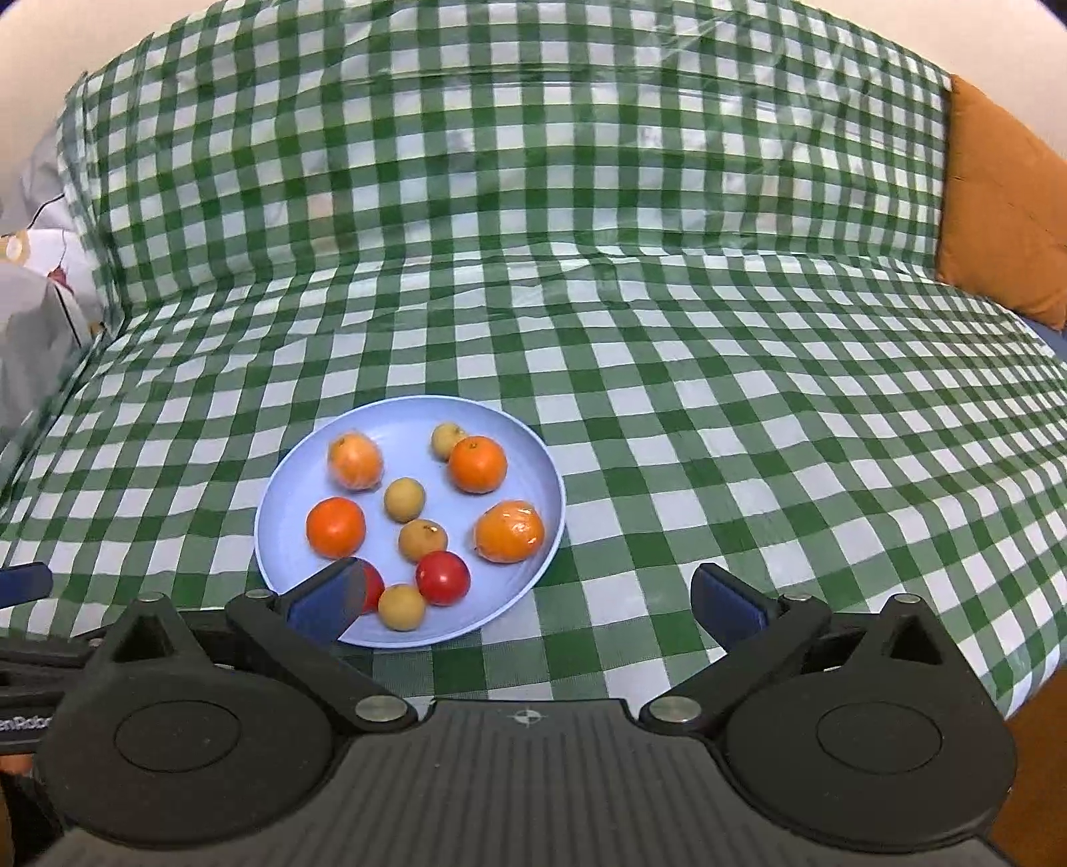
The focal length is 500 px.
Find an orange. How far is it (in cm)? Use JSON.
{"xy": [509, 531], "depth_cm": 28.2}
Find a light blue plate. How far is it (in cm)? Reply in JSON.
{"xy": [401, 425], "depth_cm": 37.3}
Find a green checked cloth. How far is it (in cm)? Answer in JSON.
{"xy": [657, 233], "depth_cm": 62.6}
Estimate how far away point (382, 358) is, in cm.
45.1
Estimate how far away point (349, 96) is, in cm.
46.9
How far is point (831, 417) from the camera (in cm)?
39.3
